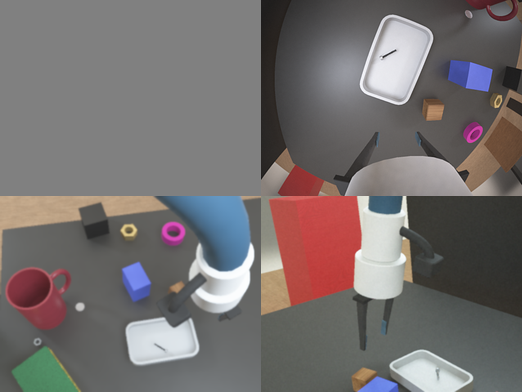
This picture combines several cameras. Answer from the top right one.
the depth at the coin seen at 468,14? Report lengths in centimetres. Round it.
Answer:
The depth is 13 centimetres.
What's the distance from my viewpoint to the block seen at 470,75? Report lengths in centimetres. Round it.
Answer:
The block seen at 470,75 sits about 12 centimetres away.
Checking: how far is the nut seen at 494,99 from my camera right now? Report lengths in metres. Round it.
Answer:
Its depth is about 0.18 metres.
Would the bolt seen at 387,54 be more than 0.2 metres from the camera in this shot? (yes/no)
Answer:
no
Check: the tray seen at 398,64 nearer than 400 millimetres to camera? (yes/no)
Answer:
yes
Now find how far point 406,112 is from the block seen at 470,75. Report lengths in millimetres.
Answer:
Straight line: 127 millimetres.
